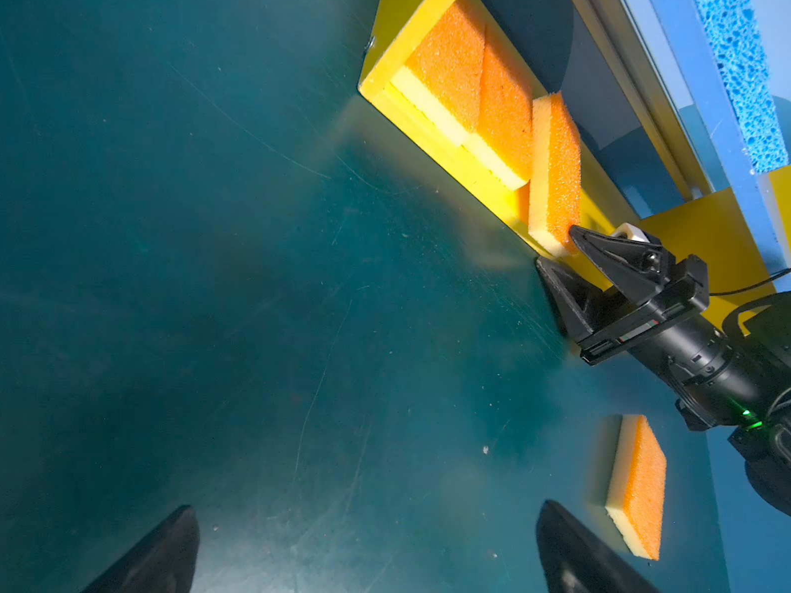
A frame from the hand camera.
In camera coordinates, the orange sponge @ (500,143) has a depth of 25.0 cm.
To be in line with the blue sponge @ (726,12), the fingertips should slide 16.7 cm right.
Counting only the direction the gripper points, the blue sponge @ (726,12) is ahead of the jaw tips by 13.4 cm.
